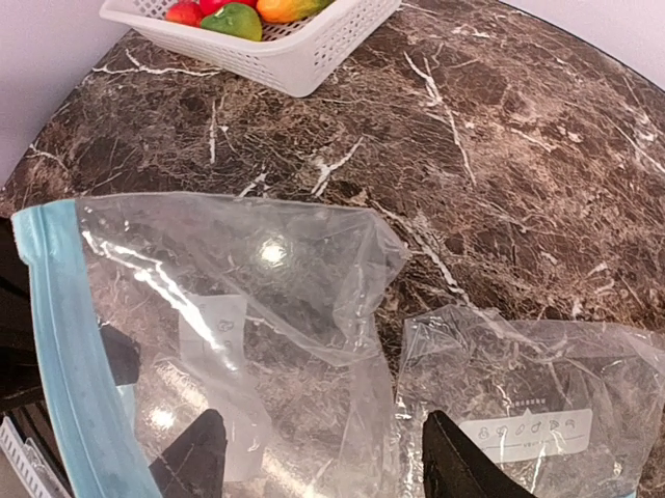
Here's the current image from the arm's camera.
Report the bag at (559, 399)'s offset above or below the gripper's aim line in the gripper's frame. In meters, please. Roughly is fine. 0.10 m down.
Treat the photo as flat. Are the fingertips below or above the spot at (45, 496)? Above.
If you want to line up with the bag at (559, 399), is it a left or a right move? Right.
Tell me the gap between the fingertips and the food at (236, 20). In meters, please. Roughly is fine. 0.38 m.
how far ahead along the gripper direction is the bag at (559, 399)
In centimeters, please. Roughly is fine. 8 cm.
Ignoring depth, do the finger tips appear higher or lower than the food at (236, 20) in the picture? Lower.
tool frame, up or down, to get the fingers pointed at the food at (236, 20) Up.
